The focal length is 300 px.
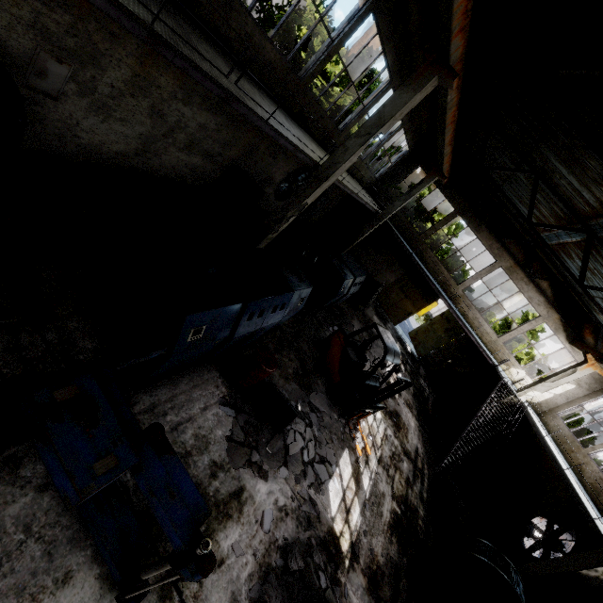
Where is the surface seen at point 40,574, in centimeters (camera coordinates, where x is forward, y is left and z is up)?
(325, 281, -294)

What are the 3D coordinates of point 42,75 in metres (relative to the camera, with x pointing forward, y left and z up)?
(5.45, 4.67, 4.08)

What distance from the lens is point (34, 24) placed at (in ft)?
15.9

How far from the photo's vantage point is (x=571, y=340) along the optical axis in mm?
17641

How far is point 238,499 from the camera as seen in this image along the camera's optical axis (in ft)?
17.8

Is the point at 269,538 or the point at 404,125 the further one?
the point at 404,125

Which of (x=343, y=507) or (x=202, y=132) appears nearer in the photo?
(x=343, y=507)

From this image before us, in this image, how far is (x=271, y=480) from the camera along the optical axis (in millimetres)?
6191

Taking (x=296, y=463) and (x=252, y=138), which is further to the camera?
(x=252, y=138)

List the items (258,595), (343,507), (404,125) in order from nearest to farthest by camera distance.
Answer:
(258,595)
(343,507)
(404,125)

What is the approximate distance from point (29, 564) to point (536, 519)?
17151 millimetres

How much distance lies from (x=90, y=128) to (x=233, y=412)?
7032mm

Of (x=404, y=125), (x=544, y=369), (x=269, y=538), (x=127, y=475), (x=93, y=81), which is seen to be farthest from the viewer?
(x=544, y=369)

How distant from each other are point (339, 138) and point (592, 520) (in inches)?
622

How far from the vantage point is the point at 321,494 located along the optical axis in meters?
6.99

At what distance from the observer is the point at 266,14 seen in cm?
1725

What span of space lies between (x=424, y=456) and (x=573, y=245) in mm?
11369

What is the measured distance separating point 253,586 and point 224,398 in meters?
3.11

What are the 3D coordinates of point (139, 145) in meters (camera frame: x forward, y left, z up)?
(7.81, 4.18, 4.04)

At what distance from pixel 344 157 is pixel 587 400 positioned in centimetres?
1988

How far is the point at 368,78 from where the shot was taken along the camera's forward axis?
987 inches

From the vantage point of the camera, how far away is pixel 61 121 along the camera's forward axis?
6.27m

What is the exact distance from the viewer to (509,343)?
125ft
